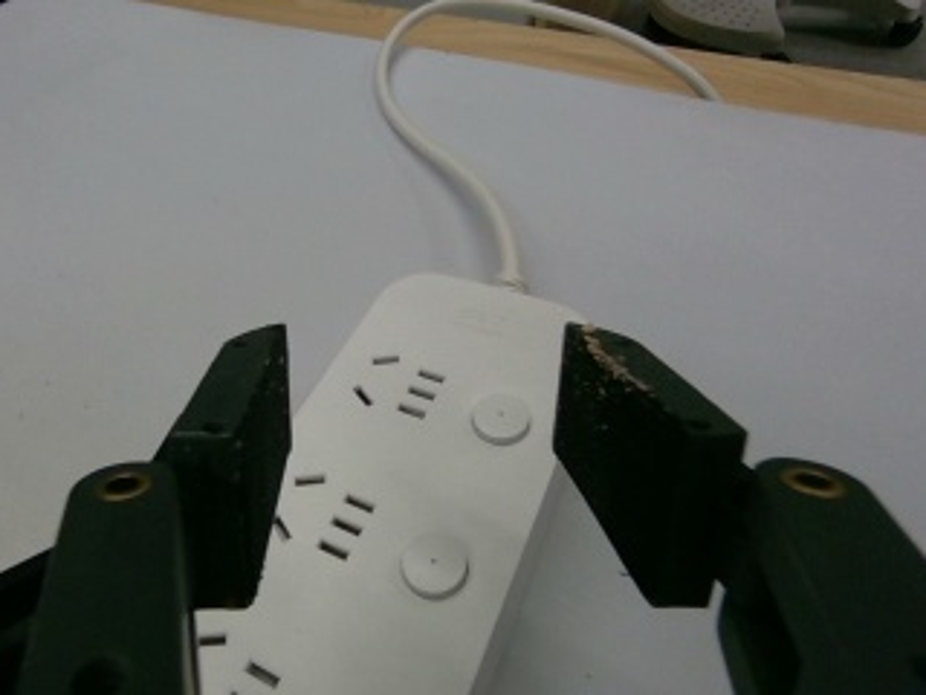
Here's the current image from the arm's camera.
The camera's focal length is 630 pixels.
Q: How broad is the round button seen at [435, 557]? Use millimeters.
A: 14 mm
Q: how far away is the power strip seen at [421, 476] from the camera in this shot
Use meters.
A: 0.154 m
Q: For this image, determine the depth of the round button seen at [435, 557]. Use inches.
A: 5.4 in
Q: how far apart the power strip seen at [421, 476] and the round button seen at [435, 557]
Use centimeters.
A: 2.2 cm
